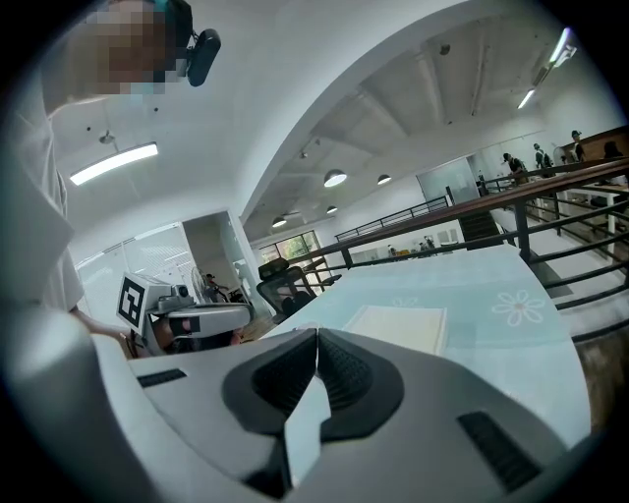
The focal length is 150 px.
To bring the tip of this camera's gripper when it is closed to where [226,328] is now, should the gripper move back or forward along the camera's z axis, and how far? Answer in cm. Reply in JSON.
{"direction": "forward", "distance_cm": 4.4}

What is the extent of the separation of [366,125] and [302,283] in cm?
451.0

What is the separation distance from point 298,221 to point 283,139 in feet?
15.216

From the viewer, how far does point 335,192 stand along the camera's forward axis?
19.563 feet

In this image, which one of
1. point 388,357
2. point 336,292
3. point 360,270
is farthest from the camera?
point 360,270

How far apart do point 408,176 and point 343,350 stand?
694.0 cm

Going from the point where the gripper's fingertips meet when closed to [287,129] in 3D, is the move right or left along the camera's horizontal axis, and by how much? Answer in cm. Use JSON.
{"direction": "left", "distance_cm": 28.2}

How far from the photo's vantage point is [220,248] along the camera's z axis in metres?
3.940

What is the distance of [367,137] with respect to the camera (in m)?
3.794

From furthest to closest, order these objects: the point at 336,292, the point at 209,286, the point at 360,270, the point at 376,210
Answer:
the point at 376,210, the point at 209,286, the point at 360,270, the point at 336,292

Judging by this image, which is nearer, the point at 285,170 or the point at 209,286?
the point at 209,286

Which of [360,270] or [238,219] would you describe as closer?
[360,270]

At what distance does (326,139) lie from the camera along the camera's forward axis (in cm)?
335.4

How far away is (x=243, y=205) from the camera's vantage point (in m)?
2.497

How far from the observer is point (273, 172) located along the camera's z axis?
69.51 inches

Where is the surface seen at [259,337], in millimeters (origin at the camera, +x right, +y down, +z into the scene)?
(-972, 1432, 2247)

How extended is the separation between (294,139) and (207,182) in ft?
7.138

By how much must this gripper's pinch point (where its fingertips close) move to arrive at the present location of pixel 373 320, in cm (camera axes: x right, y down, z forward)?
(16.2, 13.1, 26.5)

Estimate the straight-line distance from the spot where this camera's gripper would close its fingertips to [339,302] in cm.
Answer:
66.3

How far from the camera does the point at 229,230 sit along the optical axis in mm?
2814

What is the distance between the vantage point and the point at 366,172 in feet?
18.125

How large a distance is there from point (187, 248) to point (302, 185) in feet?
14.126

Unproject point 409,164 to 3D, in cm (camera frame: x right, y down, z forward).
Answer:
(364.0, -351.9, 479.4)

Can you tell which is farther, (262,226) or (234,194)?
(262,226)

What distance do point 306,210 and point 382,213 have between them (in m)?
3.324

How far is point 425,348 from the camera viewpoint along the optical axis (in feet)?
0.714

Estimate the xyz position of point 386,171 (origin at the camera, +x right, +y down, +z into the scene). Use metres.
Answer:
(2.878, -3.399, 5.356)
